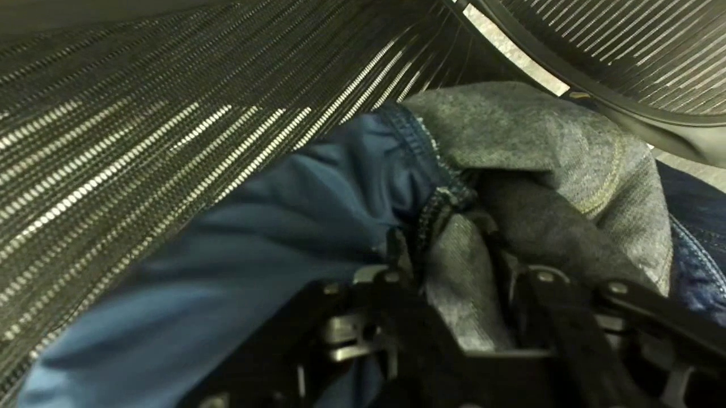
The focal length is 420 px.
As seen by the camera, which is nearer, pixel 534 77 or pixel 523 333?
pixel 523 333

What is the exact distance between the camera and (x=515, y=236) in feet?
0.50

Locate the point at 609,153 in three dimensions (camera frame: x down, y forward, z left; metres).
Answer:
(-0.023, 0.182, -0.106)

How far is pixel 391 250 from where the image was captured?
5.63 inches

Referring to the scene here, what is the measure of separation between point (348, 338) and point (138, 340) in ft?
0.20

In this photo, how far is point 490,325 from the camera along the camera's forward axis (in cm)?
12.8

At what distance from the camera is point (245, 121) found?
0.23 meters

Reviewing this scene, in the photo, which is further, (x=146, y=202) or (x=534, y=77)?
(x=534, y=77)

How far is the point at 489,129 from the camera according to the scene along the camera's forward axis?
0.17 metres

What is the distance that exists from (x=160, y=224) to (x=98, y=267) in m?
0.03

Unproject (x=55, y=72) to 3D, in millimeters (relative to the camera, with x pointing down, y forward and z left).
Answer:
(-55, 174, 129)

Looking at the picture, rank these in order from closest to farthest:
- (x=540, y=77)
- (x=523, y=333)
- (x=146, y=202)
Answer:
(x=523, y=333) < (x=146, y=202) < (x=540, y=77)

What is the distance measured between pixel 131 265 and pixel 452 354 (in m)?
0.14

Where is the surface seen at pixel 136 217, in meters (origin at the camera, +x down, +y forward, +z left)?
(0.005, 0.178, 0.098)

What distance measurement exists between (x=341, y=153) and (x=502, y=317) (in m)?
0.08

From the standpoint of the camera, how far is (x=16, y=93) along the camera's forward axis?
0.16m

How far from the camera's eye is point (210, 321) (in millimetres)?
126

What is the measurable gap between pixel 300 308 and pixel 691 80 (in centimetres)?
55.5

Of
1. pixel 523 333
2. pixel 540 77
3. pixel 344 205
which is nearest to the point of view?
pixel 523 333

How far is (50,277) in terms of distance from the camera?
0.507 feet

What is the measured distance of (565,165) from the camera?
17.3cm

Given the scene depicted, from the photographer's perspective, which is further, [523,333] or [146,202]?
[146,202]

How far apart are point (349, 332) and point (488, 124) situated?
10.3 centimetres
